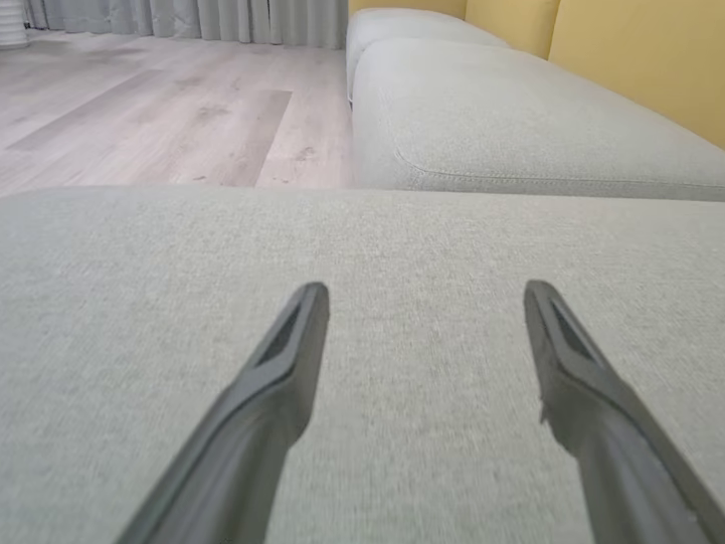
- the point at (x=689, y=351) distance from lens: 8.9 inches
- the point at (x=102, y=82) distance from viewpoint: 85.1 inches
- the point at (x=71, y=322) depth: 9.9 inches
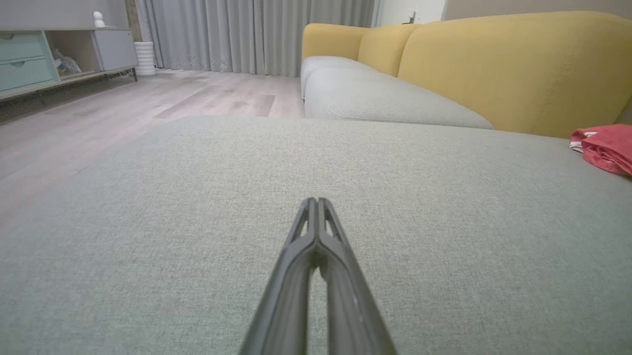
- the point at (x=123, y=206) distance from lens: 8.7 inches
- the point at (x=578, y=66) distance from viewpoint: 23.0 inches
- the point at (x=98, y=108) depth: 63.5 inches
